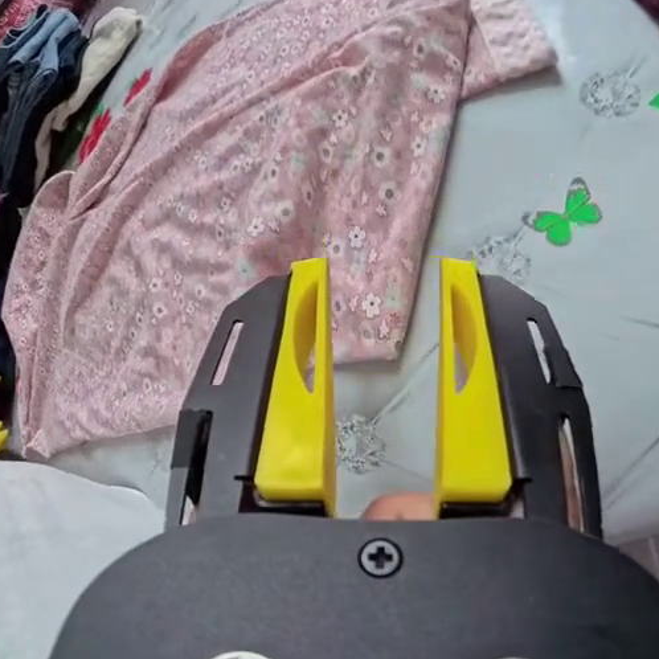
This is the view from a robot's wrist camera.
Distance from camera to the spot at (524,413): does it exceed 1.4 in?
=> Yes.
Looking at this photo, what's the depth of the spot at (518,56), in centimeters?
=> 16.1 cm.
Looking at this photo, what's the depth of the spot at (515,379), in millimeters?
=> 76 mm.
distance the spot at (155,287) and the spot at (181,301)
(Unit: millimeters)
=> 50 mm.
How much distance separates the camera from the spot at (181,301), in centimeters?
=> 30.5 cm.
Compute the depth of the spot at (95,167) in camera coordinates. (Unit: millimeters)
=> 451 mm.
